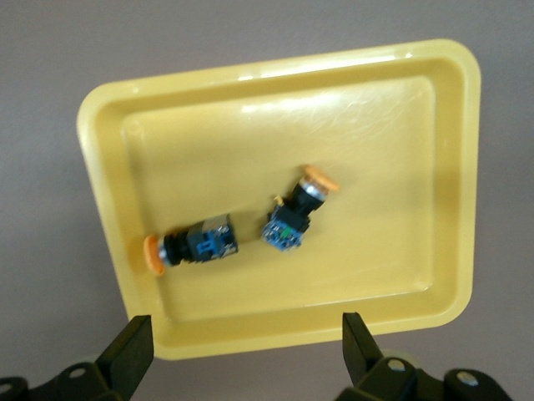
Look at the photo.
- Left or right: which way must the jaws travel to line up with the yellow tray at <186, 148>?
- left
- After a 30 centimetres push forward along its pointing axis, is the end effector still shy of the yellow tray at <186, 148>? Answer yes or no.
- no
